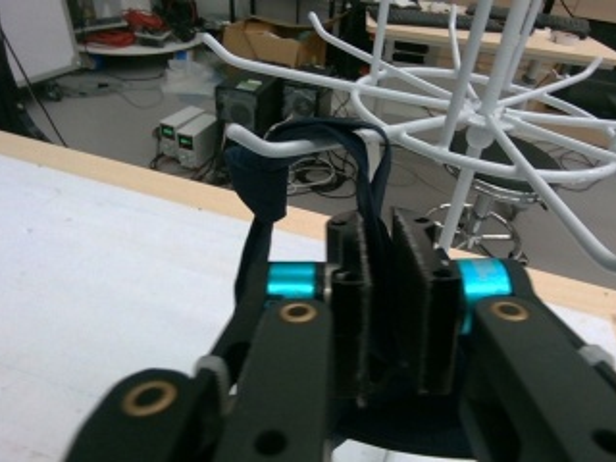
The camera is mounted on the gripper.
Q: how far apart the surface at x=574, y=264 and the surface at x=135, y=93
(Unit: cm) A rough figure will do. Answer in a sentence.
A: distance from the surface at x=574, y=264 to the surface at x=135, y=93 is roughly 234 centimeters
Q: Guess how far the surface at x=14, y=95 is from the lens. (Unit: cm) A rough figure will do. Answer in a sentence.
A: The distance from the camera to the surface at x=14, y=95 is 121 centimeters.
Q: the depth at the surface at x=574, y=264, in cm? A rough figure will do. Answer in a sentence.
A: Measured from the camera, the surface at x=574, y=264 is 154 centimeters away.
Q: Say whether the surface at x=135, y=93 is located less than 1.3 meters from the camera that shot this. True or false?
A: False
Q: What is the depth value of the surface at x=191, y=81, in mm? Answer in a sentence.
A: Measured from the camera, the surface at x=191, y=81 is 2531 millimeters away.
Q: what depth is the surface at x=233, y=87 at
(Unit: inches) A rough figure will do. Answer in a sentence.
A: The surface at x=233, y=87 has a depth from the camera of 62 inches.
